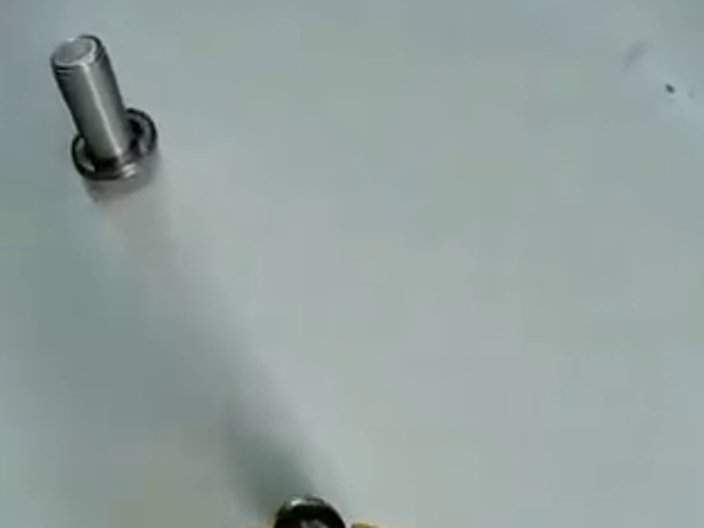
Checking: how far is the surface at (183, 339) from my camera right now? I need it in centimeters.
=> ~15.3cm
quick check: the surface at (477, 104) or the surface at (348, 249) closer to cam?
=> The surface at (348, 249)
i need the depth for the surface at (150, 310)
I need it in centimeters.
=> ~15.5cm
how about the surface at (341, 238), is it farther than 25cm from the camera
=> No
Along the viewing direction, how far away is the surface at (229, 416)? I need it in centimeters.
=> ~14.4cm
